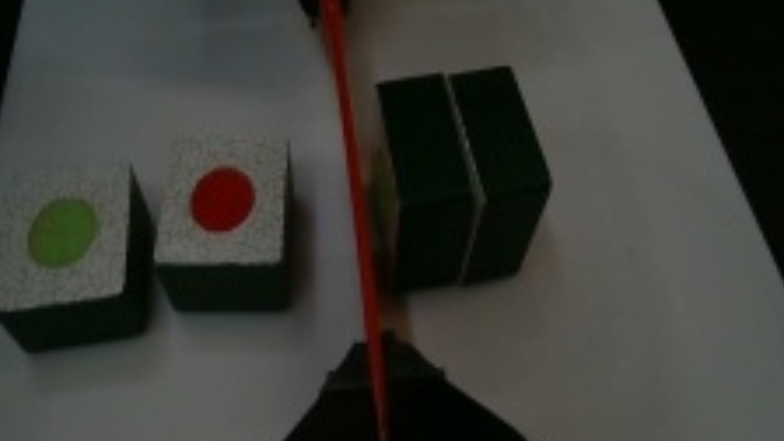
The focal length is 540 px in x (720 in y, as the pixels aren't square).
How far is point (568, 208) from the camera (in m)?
0.184
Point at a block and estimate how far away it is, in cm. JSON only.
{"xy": [225, 225], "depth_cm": 15.3}
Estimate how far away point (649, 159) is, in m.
0.193
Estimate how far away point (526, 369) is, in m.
0.163
